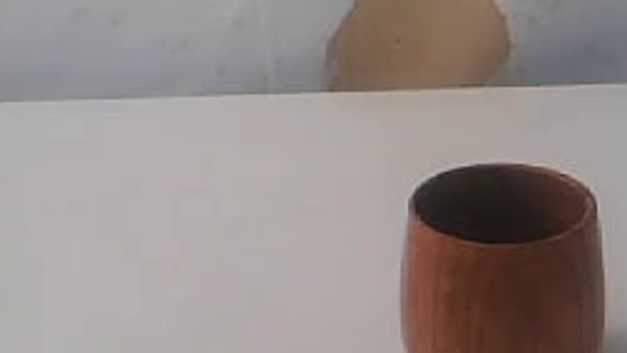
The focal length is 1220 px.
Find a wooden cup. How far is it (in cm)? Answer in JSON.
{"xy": [501, 302], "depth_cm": 40.8}
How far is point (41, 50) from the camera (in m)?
0.788
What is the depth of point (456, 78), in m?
0.783
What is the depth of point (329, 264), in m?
0.560
